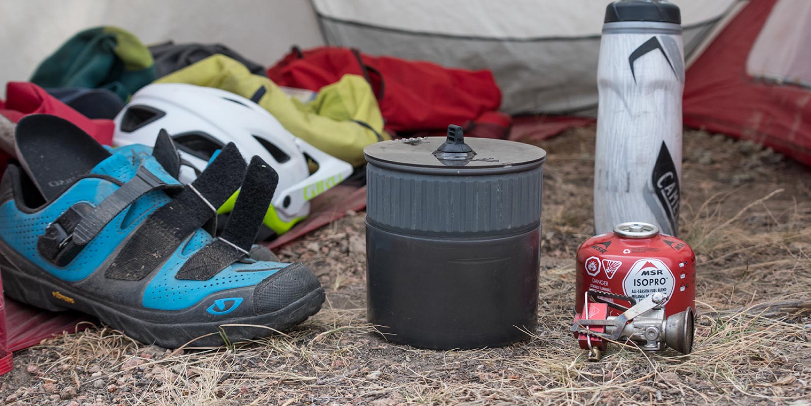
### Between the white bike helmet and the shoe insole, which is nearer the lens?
The shoe insole is nearer the lens.

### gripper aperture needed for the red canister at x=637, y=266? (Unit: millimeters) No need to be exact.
Just about 91 mm.

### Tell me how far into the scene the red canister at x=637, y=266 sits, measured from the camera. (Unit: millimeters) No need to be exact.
The camera is 852 mm from the red canister at x=637, y=266.

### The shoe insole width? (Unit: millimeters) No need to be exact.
I'd estimate 73 mm.

